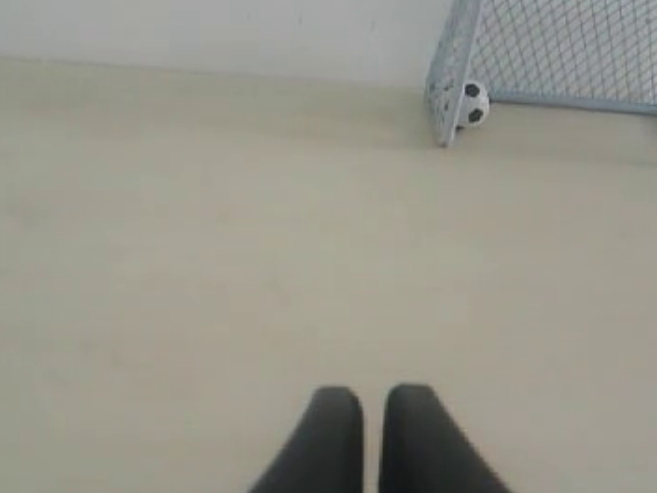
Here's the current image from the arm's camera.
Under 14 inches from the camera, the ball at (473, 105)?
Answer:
No
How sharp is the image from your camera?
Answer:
Rather soft and slightly blurry.
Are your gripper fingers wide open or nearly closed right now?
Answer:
My gripper fingers are nearly closed, with only a narrow gap between them.
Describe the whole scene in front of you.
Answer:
I see a wide, mostly empty beige surface with a pale wall behind it. Near the top right there is a small goal with a grey frame and a net, and a black-and-white soccer ball sits by its post. My two dark gripper fingers show at the bottom of the view.
